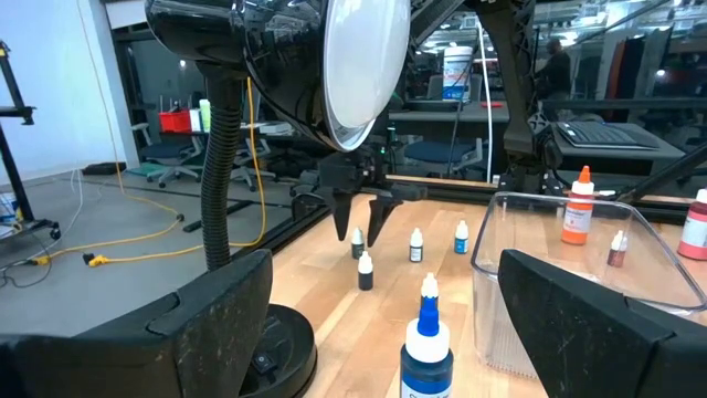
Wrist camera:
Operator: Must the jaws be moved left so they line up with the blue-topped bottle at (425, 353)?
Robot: No.
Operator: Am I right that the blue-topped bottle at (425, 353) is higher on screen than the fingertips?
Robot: No.
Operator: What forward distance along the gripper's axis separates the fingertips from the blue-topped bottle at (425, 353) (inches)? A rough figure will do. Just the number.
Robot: 3
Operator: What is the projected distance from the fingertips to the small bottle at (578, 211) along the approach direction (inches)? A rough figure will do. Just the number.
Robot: 13
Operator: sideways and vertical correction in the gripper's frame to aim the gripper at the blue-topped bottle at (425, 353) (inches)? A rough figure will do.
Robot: 1 right / 4 down
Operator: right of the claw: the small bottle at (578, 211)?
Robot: Yes.
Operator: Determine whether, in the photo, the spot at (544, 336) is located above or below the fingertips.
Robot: Below.
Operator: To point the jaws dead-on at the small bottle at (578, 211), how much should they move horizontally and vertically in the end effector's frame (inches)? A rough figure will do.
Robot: 10 right / 4 down
